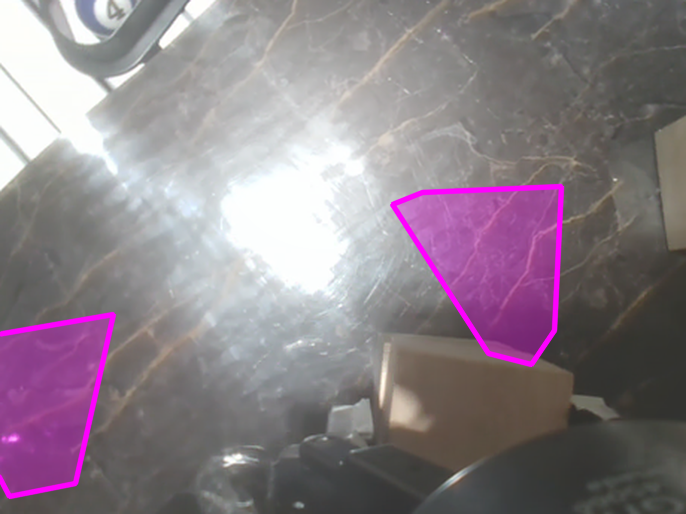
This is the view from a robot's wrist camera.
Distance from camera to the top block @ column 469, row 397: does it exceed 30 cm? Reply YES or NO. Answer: NO.
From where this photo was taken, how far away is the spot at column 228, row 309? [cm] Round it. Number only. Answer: 28
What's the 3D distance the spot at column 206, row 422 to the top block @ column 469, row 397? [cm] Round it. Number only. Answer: 14
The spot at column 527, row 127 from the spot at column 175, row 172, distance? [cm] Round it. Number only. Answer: 15
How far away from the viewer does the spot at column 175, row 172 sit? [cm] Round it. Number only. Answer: 28
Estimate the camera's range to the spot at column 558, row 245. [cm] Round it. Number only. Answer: 28
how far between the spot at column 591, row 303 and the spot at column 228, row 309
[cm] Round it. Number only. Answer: 15
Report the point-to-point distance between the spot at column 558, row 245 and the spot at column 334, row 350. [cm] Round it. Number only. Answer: 10
